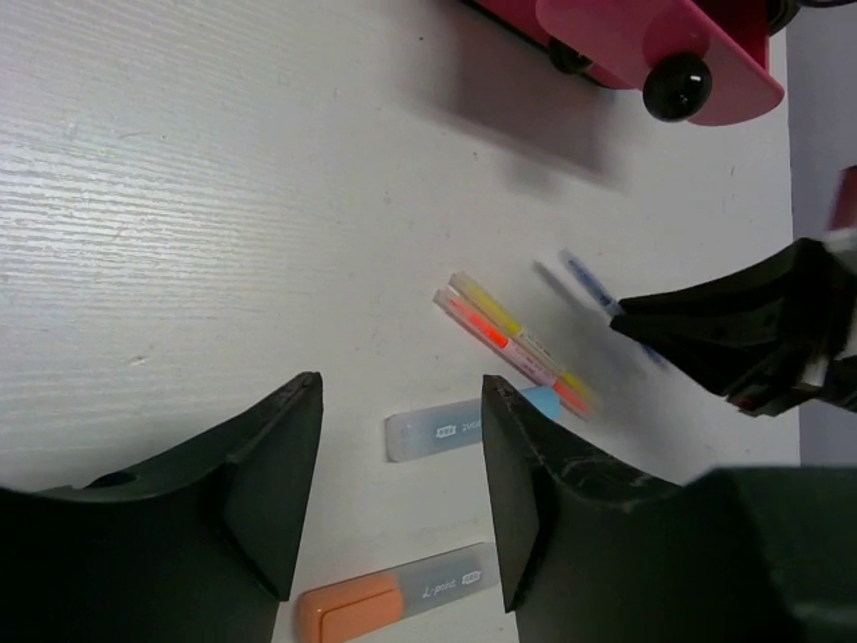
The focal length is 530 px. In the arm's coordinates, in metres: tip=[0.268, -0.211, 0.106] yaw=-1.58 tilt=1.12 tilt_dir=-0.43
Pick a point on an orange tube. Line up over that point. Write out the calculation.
Orange tube: at (388, 600)
Where the gripper would land: (264, 380)
Error right in the image ~ 0.056 m
Error up in the image ~ -0.100 m
Image right, in the arm's axes = (cos(yaw), sin(yaw)) = (cos(-1.58), sin(-1.58)) = (-0.009, -1.000)
Image up, in the arm's axes = (-sin(yaw), cos(yaw)) = (1.000, -0.009)
Move = error right * image right + error up * image up = 0.056 * (-0.009, -1.000) + (-0.100) * (1.000, -0.009) = (-0.101, -0.055) m
Goal = tip + move = (0.268, -0.211) + (-0.101, -0.055) = (0.167, -0.266) m
Distance to move = sqrt((-0.101)**2 + (-0.055)**2) = 0.115 m
Already lined up (within 0.02 m)? 0.115 >= 0.02, so no
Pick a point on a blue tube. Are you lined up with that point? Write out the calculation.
Blue tube: at (442, 432)
Where the gripper would land: (264, 380)
Error right in the image ~ 0.088 m
Error up in the image ~ -0.026 m
Image right, in the arm's axes = (cos(yaw), sin(yaw)) = (cos(-1.58), sin(-1.58)) = (-0.009, -1.000)
Image up, in the arm's axes = (-sin(yaw), cos(yaw)) = (1.000, -0.009)
Move = error right * image right + error up * image up = 0.088 * (-0.009, -1.000) + (-0.026) * (1.000, -0.009) = (-0.027, -0.088) m
Goal = tip + move = (0.268, -0.211) + (-0.027, -0.088) = (0.241, -0.299) m
Distance to move = sqrt((-0.027)**2 + (-0.088)**2) = 0.092 m
Lined up (within 0.02 m)? 0.092 >= 0.02, so no
